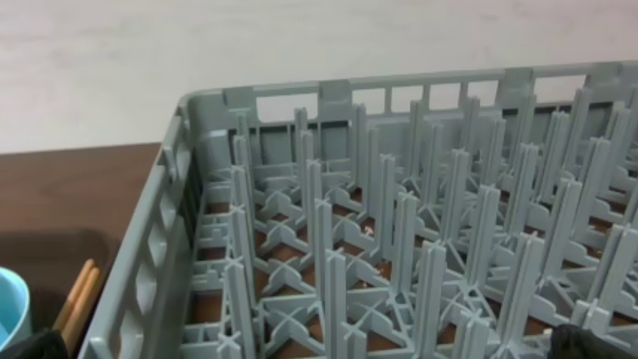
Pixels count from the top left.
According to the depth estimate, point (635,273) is 346 mm from the camera.
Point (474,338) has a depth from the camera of 226 mm.
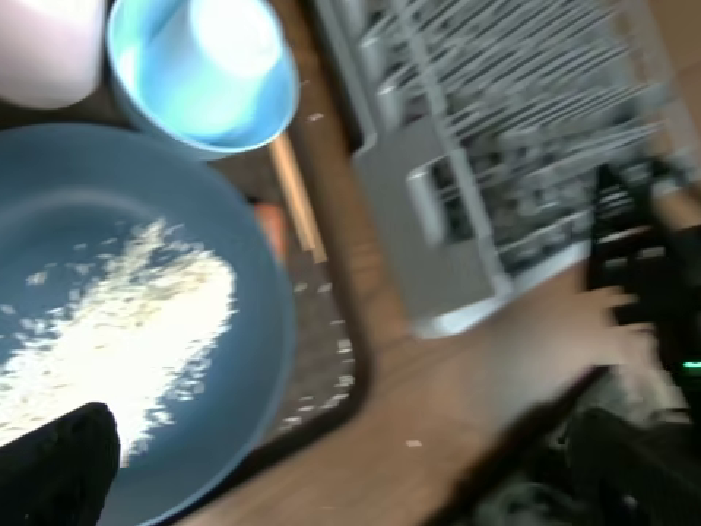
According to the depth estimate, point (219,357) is 298 mm from the camera.
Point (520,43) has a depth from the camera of 575 mm.
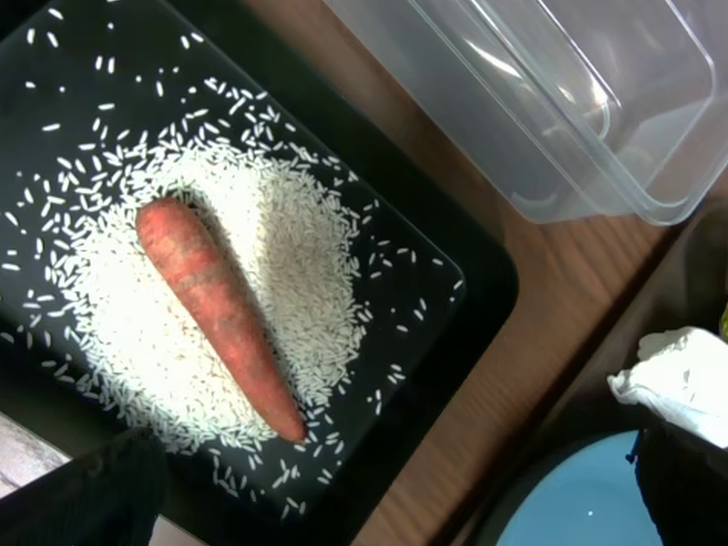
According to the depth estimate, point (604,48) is 299 mm from the camera.
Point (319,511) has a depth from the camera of 251 mm.
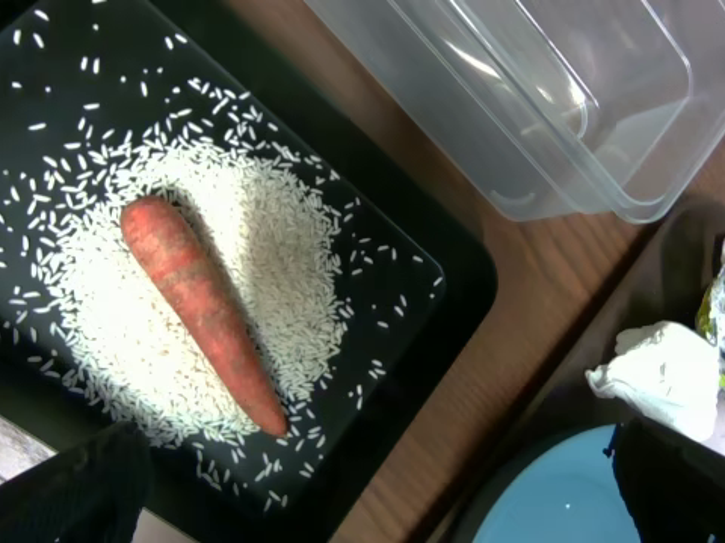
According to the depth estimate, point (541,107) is 205 mm from the camera.
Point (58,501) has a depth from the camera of 71 mm.
